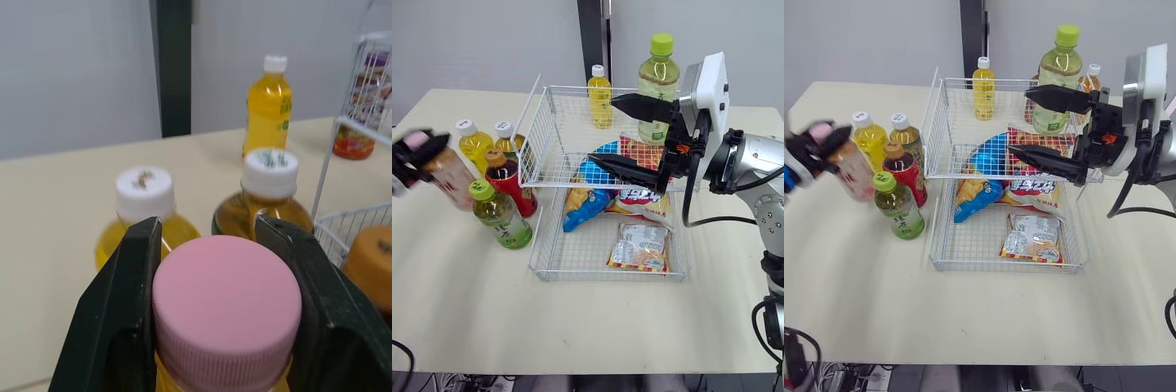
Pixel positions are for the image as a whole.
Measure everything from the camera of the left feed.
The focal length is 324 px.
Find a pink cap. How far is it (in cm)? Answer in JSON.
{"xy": [227, 308], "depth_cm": 6.4}
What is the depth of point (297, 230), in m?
0.09
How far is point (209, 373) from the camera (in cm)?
6.0
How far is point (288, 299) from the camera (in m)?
0.07
